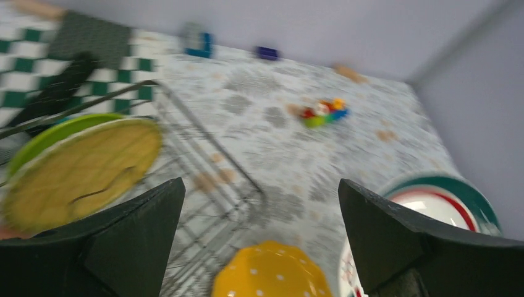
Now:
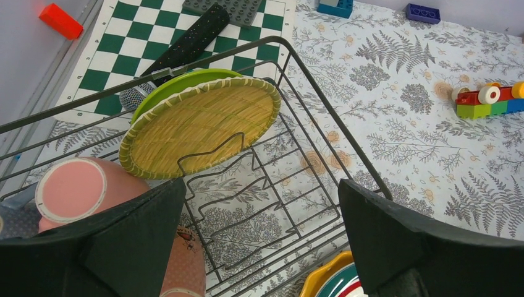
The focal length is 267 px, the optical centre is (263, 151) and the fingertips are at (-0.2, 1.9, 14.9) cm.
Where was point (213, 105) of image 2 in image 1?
[99, 146]
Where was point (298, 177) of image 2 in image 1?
[192, 197]
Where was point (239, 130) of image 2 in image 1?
[128, 166]
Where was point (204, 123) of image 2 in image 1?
[92, 164]
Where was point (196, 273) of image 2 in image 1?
out of view
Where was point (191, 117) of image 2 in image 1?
[78, 160]
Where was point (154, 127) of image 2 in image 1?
[39, 175]
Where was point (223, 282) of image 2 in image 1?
out of view
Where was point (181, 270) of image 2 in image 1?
out of view
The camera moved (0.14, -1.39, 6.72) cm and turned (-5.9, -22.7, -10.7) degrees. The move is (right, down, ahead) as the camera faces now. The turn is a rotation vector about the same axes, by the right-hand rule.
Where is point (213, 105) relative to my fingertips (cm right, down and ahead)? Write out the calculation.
In image 1: (99, 146)
Lens distortion: small, but the parallax is too slight for a reliable depth
Estimated depth ≈ 25.6 cm
Right of the camera = (x − centre x) × depth / focal length = (213 − 263) × 25.6 / 267 = -4.8 cm
Down from the camera = (y − centre y) × depth / focal length = (105 − 151) × 25.6 / 267 = -4.4 cm
Offset = (right, down, depth) − fingertips = (-4.8, -4.4, 25.6) − (-0.2, 1.9, 14.9) = (-4.6, -6.3, 10.7) cm
Between the fingers? no
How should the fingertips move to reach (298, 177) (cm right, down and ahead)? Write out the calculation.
In image 1: (192, 197)
Lens distortion: small, but the parallax is too slight for a reliable depth
Estimated depth ≈ 38.3 cm
Right of the camera = (x − centre x) × depth / focal length = (298 − 263) × 38.3 / 267 = 5.0 cm
Down from the camera = (y − centre y) × depth / focal length = (177 − 151) × 38.3 / 267 = 3.7 cm
Offset = (right, down, depth) − fingertips = (5.0, 3.7, 38.3) − (-0.2, 1.9, 14.9) = (5.2, 1.8, 23.4) cm
Between the fingers? no
